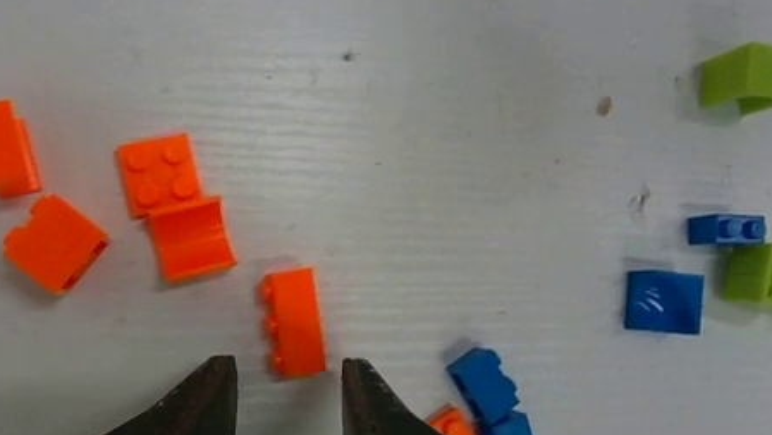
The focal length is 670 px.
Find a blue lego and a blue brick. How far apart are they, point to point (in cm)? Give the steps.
Blue lego: at (661, 298), depth ≈ 17.5 cm
Blue brick: at (489, 392), depth ≈ 16.2 cm
Offset across the image ≈ 5.3 cm
Depth offset = 17.5 - 16.2 = 1.3 cm
Straight-line distance = sqrt(offset across the image^2 + depth offset^2) = sqrt(5.3^2 + 1.3^2) = 5.5 cm
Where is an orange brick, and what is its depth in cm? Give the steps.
Pixel: (57, 245)
Opposite edges: (29, 274), (79, 213)
Apparent size = sqrt((79 - 29)^2 + (274 - 213)^2) = 79 px
True size ≈ 1.5 cm
Depth = focal length * true size / apparent size = 670 * 1.5 / 79 = 12.7 cm
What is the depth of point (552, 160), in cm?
17.4
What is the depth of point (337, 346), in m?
0.161
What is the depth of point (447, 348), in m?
0.167
